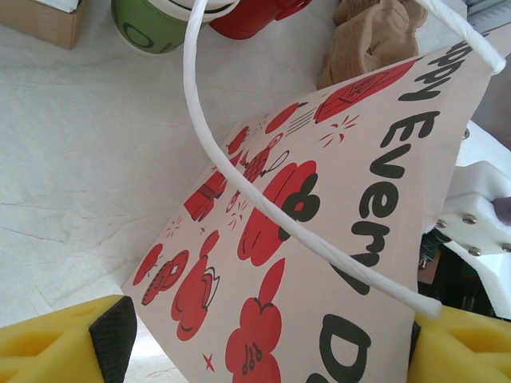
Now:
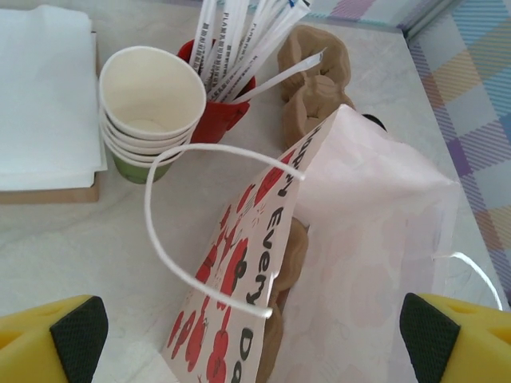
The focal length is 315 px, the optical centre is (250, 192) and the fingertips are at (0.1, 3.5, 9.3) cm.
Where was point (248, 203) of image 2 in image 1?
[297, 121]
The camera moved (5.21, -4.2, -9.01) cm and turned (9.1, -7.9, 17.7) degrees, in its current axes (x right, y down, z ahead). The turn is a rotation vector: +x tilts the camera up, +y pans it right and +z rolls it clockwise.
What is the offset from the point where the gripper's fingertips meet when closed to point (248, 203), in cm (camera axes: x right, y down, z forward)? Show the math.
Match in image 1: (297, 121)
Lens distortion: small
Corrected for the turn = (297, 121) rotated by (-9.1, 7.9, -17.7) degrees = (324, 153)
Disparity in x = 324 − 248 = 76 px
Pixels from centre = 324 − 250 = 74 px
Depth = (focal length × move right − pixels from centre × move ahead) ÷ disparity = (315 × 5.21 − 74 × (-9.01)) ÷ 76 = (1641.15 − (-666.74)) ÷ 76 = 2307.89 ÷ 76 = 30.4 cm
Right of the camera = (x − centre x) × depth ÷ focal length = (248 − 250) × 30.4 ÷ 315 = -0.2 cm
Down from the camera = (y − centre y) × depth ÷ focal length = (203 − 192) × 30.4 ÷ 315 = 1.1 cm
Offset = (right, down, depth) − fingertips = (-0.2, 1.1, 30.4) − (0.1, 3.5, 9.3) = (-0.3, -2.4, 21.1) cm
Is that point where the fingertips would close? no
